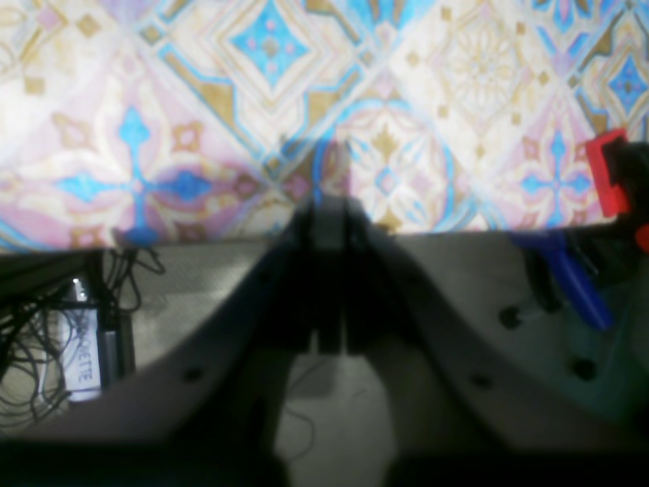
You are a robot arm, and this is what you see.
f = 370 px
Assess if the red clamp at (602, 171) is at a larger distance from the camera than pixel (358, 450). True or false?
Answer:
false
